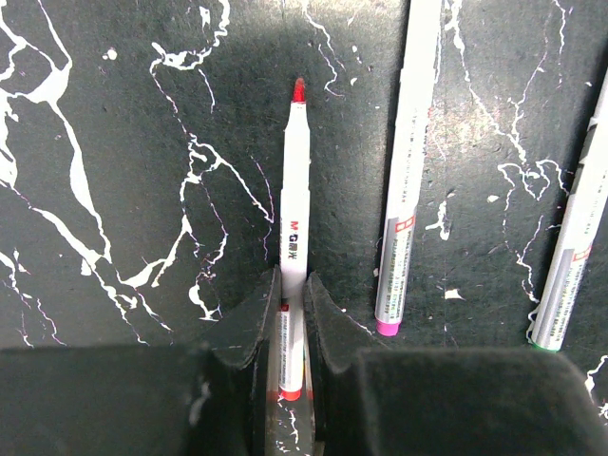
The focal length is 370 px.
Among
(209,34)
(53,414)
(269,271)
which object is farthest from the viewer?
(269,271)

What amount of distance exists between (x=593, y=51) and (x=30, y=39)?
17.1cm

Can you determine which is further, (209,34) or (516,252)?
(516,252)

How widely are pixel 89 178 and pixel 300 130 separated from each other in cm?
7.7

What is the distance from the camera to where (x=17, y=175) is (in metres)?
0.13

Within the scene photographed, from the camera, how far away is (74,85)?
0.12 metres

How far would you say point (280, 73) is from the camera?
116mm

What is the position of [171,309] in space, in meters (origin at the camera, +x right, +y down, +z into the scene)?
(-0.053, 0.034, 0.158)

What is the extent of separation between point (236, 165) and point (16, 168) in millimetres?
79

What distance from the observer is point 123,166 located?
0.13 meters

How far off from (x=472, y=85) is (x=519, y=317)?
0.331ft

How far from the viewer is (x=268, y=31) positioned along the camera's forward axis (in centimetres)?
11.1

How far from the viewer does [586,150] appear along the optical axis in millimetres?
120

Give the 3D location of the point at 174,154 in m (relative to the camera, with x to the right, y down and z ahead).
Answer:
(-0.042, -0.026, 0.128)

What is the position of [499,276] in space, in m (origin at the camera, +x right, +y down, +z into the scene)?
(0.081, 0.019, 0.148)

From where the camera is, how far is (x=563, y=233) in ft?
0.44

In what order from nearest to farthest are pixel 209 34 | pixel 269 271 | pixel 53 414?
pixel 53 414, pixel 209 34, pixel 269 271

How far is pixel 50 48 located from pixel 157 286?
9.0 cm

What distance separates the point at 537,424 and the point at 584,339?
172mm

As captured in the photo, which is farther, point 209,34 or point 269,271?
point 269,271

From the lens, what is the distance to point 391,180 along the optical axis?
0.12 meters

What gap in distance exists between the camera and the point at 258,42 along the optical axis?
0.11m
